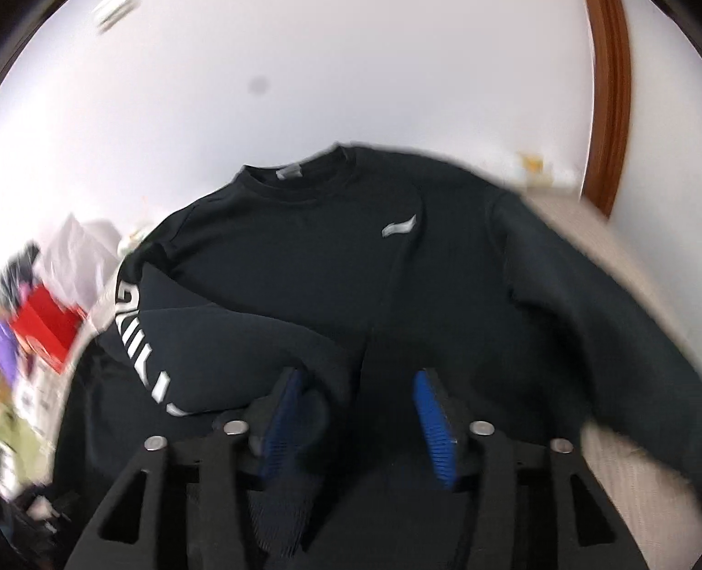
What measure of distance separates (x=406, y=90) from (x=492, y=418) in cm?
41.7

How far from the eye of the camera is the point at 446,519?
0.11 meters

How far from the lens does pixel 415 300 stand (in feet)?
0.74

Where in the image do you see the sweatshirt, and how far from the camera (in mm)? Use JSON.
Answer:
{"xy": [353, 266], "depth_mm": 274}

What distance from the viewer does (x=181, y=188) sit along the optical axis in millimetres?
432

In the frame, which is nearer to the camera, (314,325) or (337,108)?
(314,325)

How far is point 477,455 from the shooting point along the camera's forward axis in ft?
0.21

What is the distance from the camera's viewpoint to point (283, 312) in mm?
246

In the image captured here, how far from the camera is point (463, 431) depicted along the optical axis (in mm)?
71

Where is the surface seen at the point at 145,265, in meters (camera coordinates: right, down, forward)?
(-0.249, -0.028, 0.275)

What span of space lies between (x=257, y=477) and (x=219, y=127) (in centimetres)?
47.3

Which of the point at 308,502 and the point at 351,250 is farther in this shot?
the point at 351,250

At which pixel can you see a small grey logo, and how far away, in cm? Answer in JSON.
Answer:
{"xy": [399, 227], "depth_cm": 30.6}

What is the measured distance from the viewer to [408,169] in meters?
0.36

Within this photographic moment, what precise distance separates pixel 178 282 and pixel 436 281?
0.30 metres

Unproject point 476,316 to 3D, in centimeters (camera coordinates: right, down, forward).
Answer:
(9.7, 2.3, 20.3)

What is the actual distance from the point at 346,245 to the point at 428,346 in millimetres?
150

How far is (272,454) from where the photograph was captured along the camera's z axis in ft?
0.22
